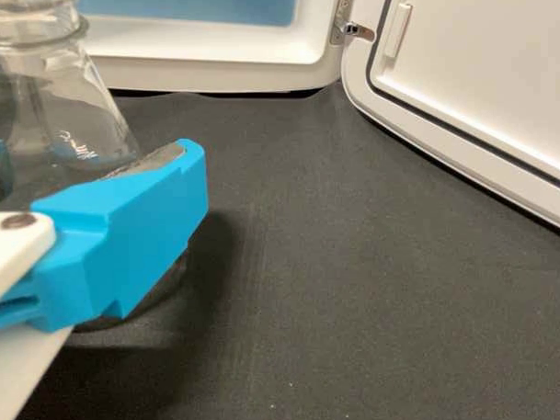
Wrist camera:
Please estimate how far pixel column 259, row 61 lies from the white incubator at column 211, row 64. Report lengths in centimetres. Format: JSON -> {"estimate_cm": 3.8}
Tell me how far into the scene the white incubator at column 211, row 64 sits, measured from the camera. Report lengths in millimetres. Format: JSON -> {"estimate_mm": 311}
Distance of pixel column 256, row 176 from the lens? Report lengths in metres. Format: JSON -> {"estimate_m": 0.251}
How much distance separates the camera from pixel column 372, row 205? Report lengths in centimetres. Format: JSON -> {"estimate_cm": 24.4}
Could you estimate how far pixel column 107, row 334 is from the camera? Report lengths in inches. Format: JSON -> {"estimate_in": 6.4}
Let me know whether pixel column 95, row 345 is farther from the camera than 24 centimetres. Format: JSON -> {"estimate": false}
